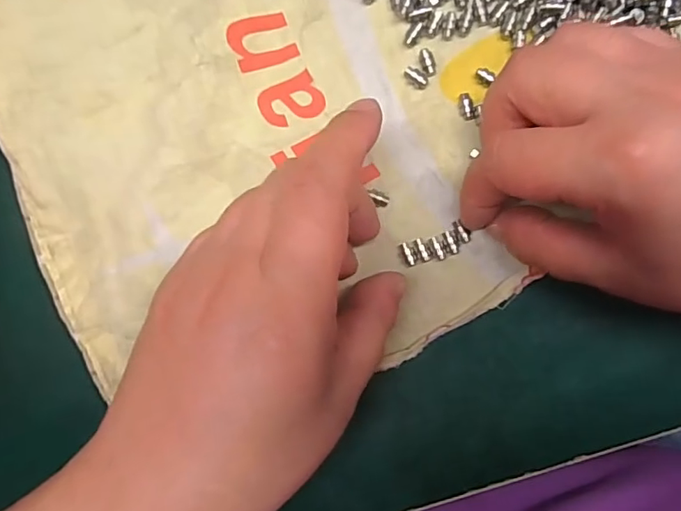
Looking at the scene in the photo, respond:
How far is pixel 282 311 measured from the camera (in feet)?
0.486

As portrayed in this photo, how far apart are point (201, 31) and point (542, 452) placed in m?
0.221

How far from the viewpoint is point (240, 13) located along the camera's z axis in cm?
21.7

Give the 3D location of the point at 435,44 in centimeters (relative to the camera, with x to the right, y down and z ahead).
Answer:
(4.0, -8.6, 21.5)

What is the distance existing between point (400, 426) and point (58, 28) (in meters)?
0.209

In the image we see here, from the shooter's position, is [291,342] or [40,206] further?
[40,206]

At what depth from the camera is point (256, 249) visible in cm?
15.4

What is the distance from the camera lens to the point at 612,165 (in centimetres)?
14.1

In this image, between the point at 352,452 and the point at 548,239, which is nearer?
the point at 548,239

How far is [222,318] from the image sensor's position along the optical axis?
0.151 metres

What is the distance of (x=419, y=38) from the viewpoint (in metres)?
0.213

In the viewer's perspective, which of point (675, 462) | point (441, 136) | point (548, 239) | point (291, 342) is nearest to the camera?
point (291, 342)

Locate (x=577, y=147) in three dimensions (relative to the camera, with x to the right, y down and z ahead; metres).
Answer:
(0.070, -0.031, 0.148)

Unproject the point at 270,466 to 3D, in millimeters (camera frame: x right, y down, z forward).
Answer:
(-18, 60, 155)

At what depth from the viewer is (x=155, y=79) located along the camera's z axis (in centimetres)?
22.6

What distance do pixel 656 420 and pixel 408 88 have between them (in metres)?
0.173

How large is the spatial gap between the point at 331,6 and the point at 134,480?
18.1 cm

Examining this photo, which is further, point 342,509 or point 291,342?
point 342,509

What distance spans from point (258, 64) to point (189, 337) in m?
0.121

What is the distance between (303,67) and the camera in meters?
0.221

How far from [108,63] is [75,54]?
0.48 inches

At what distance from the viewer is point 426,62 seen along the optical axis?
21.2 cm

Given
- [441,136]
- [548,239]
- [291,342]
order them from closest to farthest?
[291,342] → [548,239] → [441,136]
